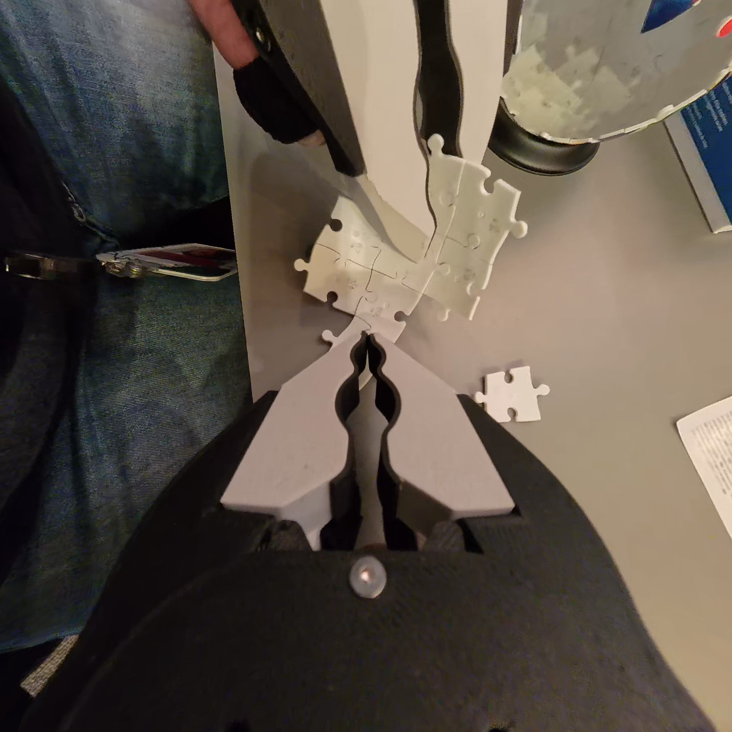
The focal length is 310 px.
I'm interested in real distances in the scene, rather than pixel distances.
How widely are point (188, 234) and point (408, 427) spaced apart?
0.954 ft

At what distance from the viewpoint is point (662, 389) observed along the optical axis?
0.174 metres

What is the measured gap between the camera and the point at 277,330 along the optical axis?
0.502ft

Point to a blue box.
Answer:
[705, 158]

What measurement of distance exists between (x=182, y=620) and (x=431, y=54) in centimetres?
15.4

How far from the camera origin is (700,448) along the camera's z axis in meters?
0.169

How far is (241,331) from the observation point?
0.199m

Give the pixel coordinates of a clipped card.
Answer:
[178,257]

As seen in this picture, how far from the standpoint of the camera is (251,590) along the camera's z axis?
48mm

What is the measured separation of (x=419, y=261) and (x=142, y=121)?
249 millimetres

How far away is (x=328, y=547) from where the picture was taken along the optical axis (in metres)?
0.133

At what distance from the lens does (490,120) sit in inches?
4.54

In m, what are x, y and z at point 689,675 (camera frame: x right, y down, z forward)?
(0.151, 0.144, 0.143)

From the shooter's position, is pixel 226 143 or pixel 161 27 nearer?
pixel 226 143

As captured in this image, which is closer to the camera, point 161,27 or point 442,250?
point 442,250

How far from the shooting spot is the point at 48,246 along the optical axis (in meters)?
0.146

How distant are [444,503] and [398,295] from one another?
112 millimetres

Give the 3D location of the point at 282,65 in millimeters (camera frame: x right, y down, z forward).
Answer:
(-20, -72, 74)

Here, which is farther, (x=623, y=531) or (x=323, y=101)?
(x=623, y=531)
